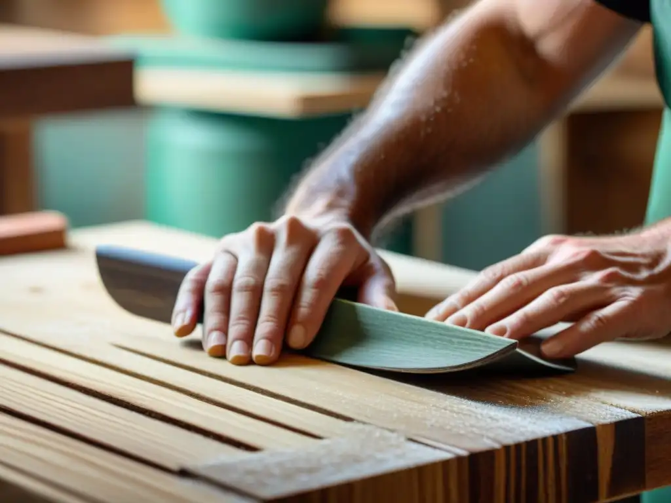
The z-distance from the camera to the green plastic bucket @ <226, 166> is 231 cm.
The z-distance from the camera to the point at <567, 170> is 294 cm.
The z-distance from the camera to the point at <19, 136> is 247 cm.
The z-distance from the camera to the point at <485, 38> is 163 cm.
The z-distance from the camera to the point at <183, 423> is 124 cm.
